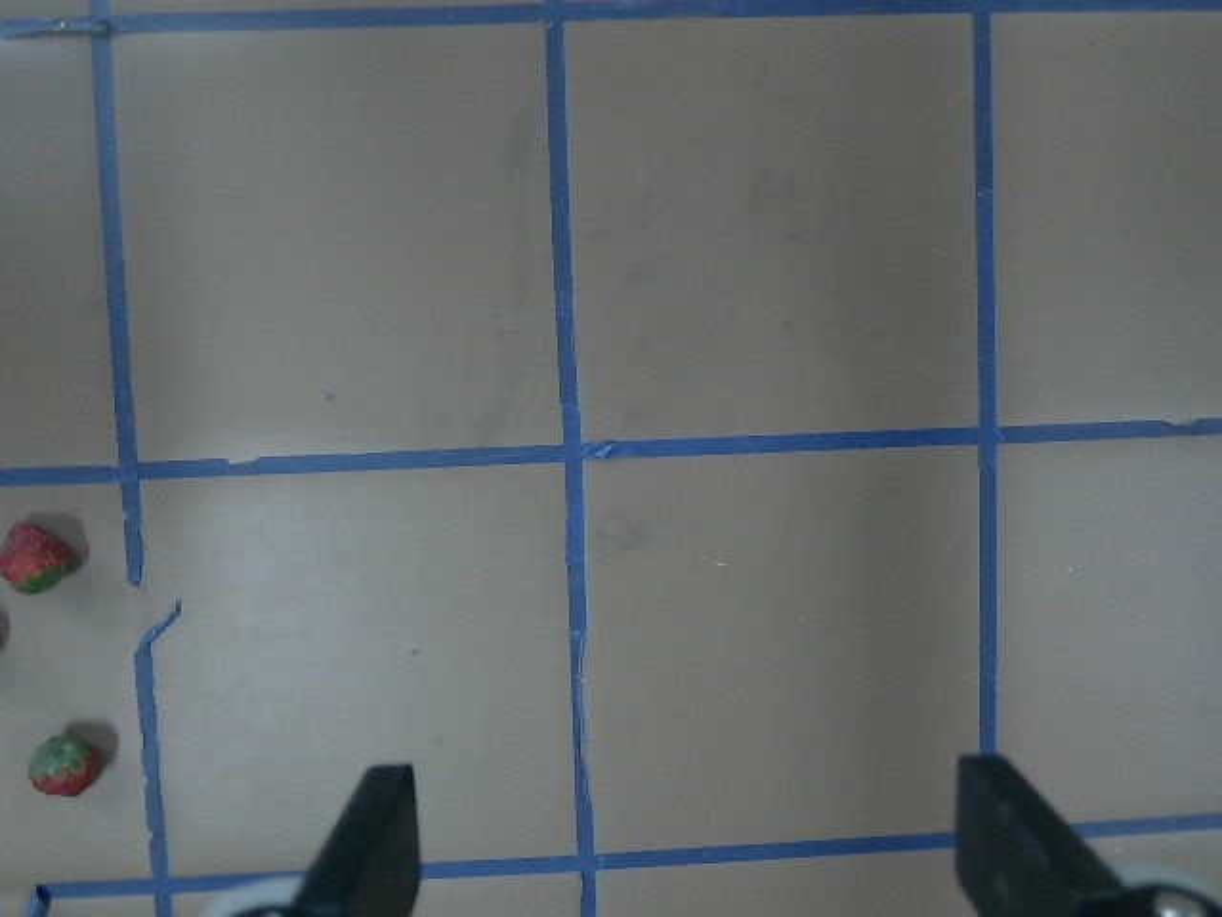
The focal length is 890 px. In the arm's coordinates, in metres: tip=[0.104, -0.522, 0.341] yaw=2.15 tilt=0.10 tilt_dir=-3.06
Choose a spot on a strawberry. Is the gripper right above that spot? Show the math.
Strawberry: at (35, 558)
Spot straight below the gripper: (613, 556)
Gap right in the picture ≈ -0.310 m
Gap up in the picture ≈ 0.009 m
Picture right, in the arm's axes = (cos(yaw), sin(yaw)) = (cos(2.15), sin(2.15)) = (-0.547, 0.837)
Picture up, in the arm's axes = (-sin(yaw), cos(yaw)) = (-0.837, -0.547)
Move = gap right × picture right + gap up × picture up = -0.310 × (-0.547, 0.837) + 0.009 × (-0.837, -0.547) = (0.162, -0.264) m
New position = tip + move = (0.104, -0.522) + (0.162, -0.264) = (0.266, -0.786) m
Distance to move = √(0.162² + (-0.264)²) = 0.310 m
Lined up (within 0.02 m)? 0.310 ≥ 0.02, so no
